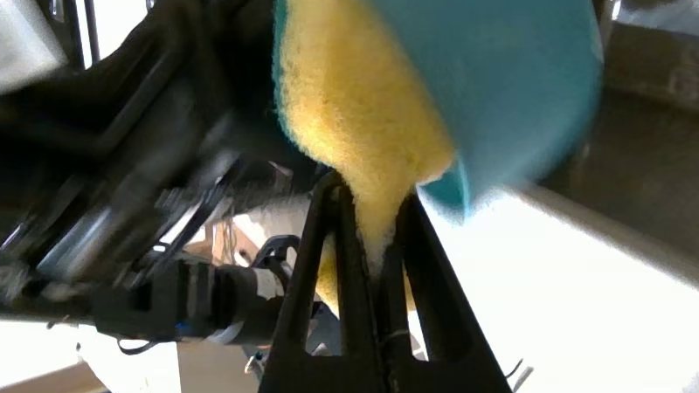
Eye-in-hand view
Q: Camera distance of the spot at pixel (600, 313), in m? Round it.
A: 0.29 m.
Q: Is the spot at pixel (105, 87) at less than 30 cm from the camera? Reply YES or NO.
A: YES.
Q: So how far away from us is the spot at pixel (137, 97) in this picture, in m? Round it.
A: 0.19 m.
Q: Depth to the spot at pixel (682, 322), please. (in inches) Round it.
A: 10 in.
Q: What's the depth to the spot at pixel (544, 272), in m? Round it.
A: 0.32 m.
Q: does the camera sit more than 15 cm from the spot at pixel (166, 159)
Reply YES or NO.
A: YES.
